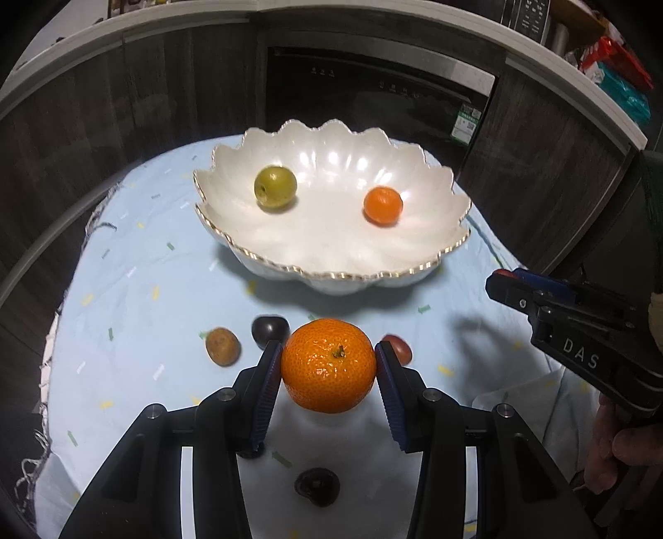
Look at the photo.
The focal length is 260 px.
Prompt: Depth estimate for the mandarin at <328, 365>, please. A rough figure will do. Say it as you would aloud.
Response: Ten centimetres

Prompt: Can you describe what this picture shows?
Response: A black gripper holds an orange fruit over a cloth-covered table with a white scalloped bowl and several small fruits, while a hand holds another black gripper at the right.

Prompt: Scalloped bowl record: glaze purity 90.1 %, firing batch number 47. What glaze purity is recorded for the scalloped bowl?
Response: The recorded glaze purity is 90.1 %.

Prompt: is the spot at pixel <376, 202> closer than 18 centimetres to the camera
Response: No

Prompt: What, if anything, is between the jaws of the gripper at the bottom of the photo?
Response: An orange citrus fruit is held between the gripper's jaws.

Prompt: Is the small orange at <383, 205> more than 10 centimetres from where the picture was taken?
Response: Yes

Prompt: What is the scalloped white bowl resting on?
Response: The bowl is resting on a table covered with a light blue cloth.

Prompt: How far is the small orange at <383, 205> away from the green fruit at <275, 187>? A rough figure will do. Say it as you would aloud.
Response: Twelve centimetres

